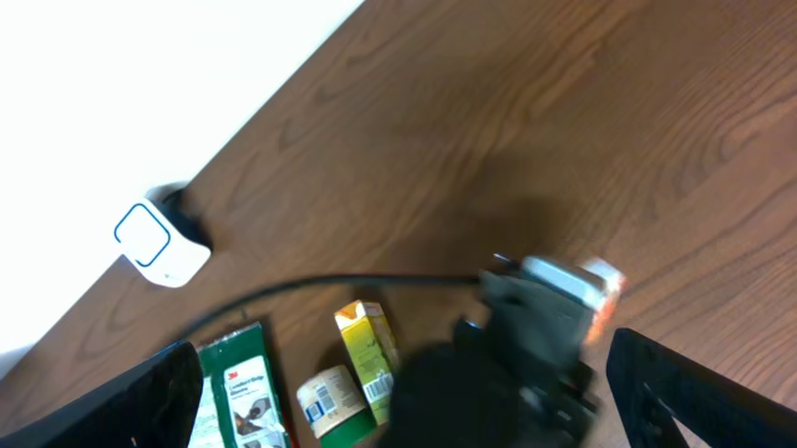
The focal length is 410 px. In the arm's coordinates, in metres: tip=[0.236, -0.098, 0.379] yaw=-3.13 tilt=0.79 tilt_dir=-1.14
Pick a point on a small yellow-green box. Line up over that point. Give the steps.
Small yellow-green box: at (361, 319)
Going straight down, the gripper lands at: (478, 354)
Gap right in the image ≈ -0.180 m
Gap up in the image ≈ 0.027 m
Image right, in the arm's axes = (cos(yaw), sin(yaw)) = (cos(-3.13), sin(-3.13)) = (-1.000, -0.012)
Image up, in the arm's axes = (-sin(yaw), cos(yaw)) = (0.012, -1.000)
Move = gap right · image right + gap up · image up = -0.180 · (-1.000, -0.012) + 0.027 · (0.012, -1.000) = (0.180, -0.025) m
New position = tip + move = (0.236, -0.098) + (0.180, -0.025) = (0.416, -0.123) m
Length of the move = √(0.180² + (-0.025)²) = 0.182 m
Already lined up (within 0.02 m)? 0.182 ≥ 0.02, so no
